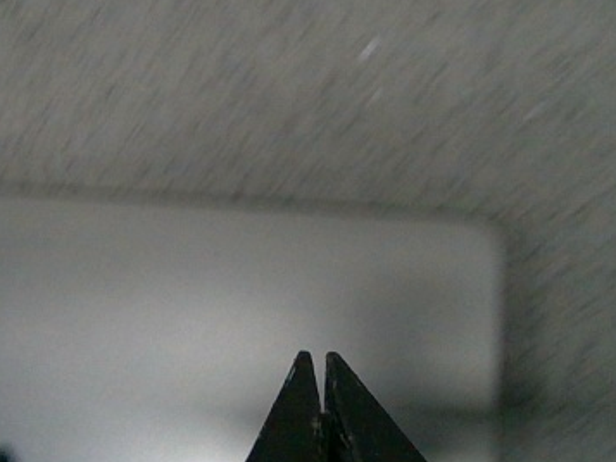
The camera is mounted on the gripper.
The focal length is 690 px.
At what distance from the camera does pixel (x=516, y=202) appear, in centimeters? Reply in plain English.
The depth of pixel (x=516, y=202) is 24.0 cm.
I want to know how far pixel (x=606, y=385) is from the camera. Answer in centimeters. Reply in plain English.
Pixel (x=606, y=385) has a depth from the camera of 22.5 cm.
What's the camera depth reading for pixel (x=257, y=380), in centimeters? Reply in plain English.
Pixel (x=257, y=380) is at a depth of 22.1 cm.
Estimate, in the real 3D scene, the distance from pixel (x=257, y=380) to pixel (x=604, y=23). Answer in centimeters. Reply in plain English.
The segment joining pixel (x=257, y=380) and pixel (x=604, y=23) has a length of 17.6 cm.
Camera-to-pixel (x=604, y=23) range, in centimeters? Reply in plain English.
The distance from the camera to pixel (x=604, y=23) is 25.4 cm.
Judging from the image, how far is pixel (x=285, y=347) from pixel (x=444, y=212), in centimeters? Reply in plain English.
distance from pixel (x=285, y=347) to pixel (x=444, y=212) is roughly 7.1 cm
Pixel (x=444, y=212) — depth, in centimeters? Reply in plain English.
From where the picture was taken, pixel (x=444, y=212) is about 24.0 cm away.
